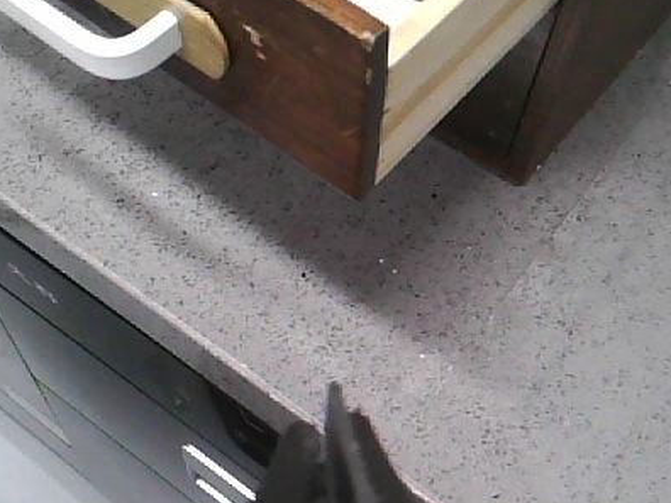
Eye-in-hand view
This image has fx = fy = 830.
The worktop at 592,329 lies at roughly 40 centimetres from the camera.
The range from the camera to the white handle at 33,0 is 28 centimetres.
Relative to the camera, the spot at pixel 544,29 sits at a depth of 37 centimetres.
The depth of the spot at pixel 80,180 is 44 centimetres.
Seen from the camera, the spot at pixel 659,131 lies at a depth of 47 centimetres.
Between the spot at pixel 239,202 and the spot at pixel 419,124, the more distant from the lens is the spot at pixel 239,202.
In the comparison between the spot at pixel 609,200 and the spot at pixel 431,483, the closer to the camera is the spot at pixel 431,483.
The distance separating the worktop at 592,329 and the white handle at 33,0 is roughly 28 centimetres.
